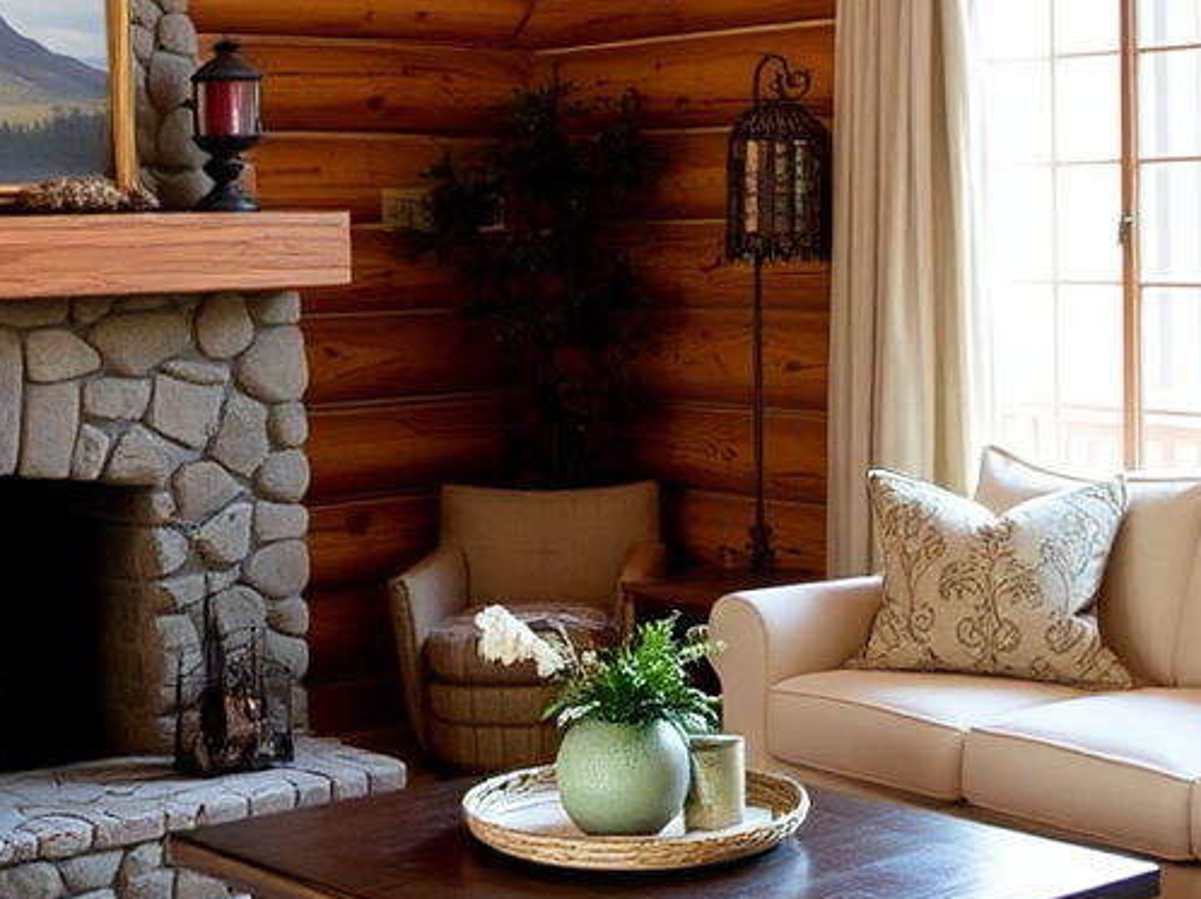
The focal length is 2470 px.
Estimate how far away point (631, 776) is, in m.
3.762
